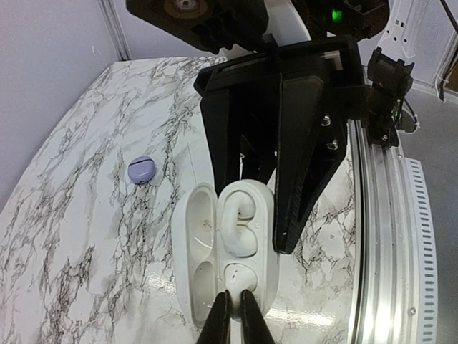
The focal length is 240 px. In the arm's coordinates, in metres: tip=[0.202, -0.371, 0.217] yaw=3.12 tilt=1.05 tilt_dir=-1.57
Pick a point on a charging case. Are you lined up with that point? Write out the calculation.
Charging case: at (209, 270)
Spot straight below the gripper: (246, 319)
Gap right in the picture ≈ -0.011 m
Gap up in the picture ≈ 0.014 m
Picture right, in the arm's axes = (cos(yaw), sin(yaw)) = (cos(3.12), sin(3.12)) = (-1.000, 0.022)
Picture up, in the arm's axes = (-sin(yaw), cos(yaw)) = (-0.022, -1.000)
Move = gap right × picture right + gap up × picture up = -0.011 × (-1.000, 0.022) + 0.014 × (-0.022, -1.000) = (0.011, -0.014) m
Target = tip + move = (0.202, -0.371) + (0.011, -0.014) = (0.213, -0.385) m
Length of the move = √(0.011² + (-0.014)²) = 0.018 m
Lined up (within 0.02 m)? 0.018 < 0.02, so yes
